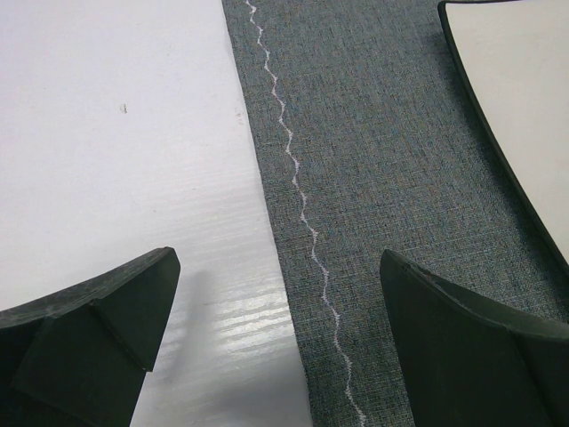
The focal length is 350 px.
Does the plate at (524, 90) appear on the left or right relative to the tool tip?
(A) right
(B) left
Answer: A
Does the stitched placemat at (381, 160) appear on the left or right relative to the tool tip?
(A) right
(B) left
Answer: A
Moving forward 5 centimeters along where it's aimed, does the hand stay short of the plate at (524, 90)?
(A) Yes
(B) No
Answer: A
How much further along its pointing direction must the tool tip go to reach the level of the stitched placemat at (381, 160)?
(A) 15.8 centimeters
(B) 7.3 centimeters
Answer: B
